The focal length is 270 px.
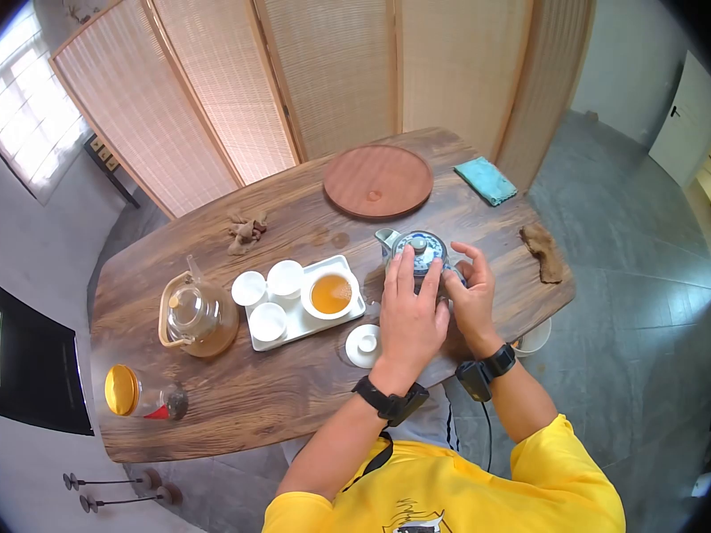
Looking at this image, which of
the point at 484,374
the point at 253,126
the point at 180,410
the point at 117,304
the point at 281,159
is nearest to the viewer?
the point at 484,374

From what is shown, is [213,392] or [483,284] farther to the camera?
[213,392]

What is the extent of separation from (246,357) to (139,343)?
30.1cm

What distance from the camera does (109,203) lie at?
4.965ft

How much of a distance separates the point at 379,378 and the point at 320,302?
0.535 feet

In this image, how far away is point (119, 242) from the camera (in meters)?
1.636

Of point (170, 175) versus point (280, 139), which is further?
point (170, 175)

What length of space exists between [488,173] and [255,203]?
1.884 feet

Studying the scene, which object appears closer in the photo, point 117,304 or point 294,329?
point 294,329

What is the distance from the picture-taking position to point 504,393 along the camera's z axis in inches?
12.89

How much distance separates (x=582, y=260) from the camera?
3.821ft

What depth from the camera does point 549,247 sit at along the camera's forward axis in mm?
473

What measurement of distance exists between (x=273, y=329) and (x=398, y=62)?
1077 mm

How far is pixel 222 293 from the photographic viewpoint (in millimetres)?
443

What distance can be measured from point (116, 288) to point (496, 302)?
0.920 m

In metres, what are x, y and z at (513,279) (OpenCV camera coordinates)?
(0.308, 0.024, 0.469)

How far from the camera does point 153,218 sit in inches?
69.40

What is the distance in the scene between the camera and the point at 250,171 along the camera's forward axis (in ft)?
4.156

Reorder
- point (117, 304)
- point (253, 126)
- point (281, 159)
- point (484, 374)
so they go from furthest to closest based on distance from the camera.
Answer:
point (281, 159)
point (253, 126)
point (117, 304)
point (484, 374)

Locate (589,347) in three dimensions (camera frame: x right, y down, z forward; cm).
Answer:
(114.0, 37.5, 91.0)

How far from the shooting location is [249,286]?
0.446m

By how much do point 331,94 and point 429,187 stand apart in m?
0.629

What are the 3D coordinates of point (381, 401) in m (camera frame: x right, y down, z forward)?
(0.033, 0.166, 0.307)
